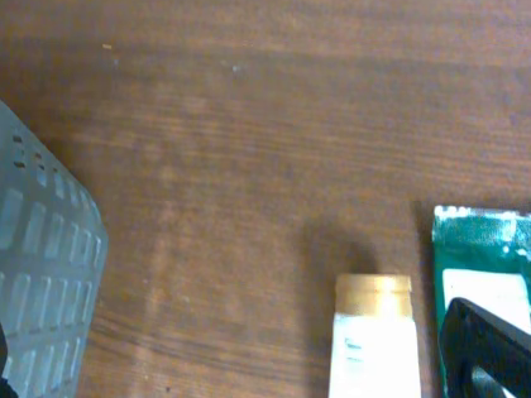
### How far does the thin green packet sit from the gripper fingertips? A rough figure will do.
29 cm.

